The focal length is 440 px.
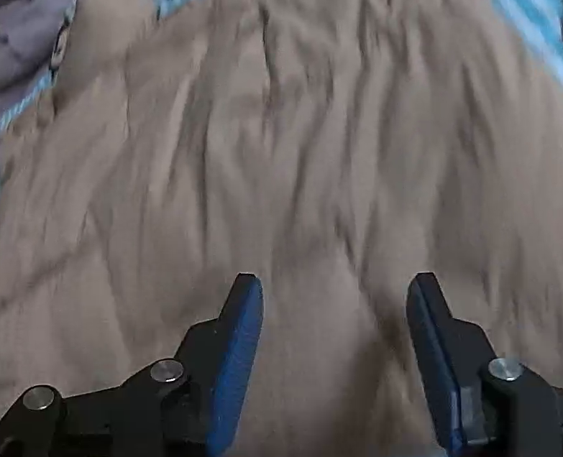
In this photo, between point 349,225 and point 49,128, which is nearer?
point 349,225

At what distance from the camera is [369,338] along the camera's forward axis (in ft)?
0.465

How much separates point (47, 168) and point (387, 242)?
21.4cm

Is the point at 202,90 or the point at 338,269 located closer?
the point at 338,269

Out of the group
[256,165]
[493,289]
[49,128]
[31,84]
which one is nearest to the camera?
[493,289]

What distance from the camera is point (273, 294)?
157 mm

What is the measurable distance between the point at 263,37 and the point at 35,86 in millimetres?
400

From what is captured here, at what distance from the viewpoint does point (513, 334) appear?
0.402 feet

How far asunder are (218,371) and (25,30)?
0.548 m

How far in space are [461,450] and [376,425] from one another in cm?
8.0

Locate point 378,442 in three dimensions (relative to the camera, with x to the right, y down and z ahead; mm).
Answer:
(32, 76, 141)

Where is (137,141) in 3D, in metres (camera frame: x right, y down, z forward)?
(-0.070, -0.040, 0.203)

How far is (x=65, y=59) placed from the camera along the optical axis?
26.3 centimetres

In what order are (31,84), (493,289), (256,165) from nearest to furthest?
(493,289)
(256,165)
(31,84)

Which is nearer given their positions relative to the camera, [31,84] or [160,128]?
[160,128]

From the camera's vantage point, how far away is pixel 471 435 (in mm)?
65

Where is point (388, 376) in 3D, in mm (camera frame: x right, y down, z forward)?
(34, 50, 139)

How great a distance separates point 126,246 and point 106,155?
0.056m

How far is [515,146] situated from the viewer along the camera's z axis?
12.4cm

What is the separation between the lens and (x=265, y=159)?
16.0cm

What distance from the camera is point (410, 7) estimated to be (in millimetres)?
149

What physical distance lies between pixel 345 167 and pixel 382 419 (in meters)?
0.088

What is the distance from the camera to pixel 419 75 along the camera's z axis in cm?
14.2
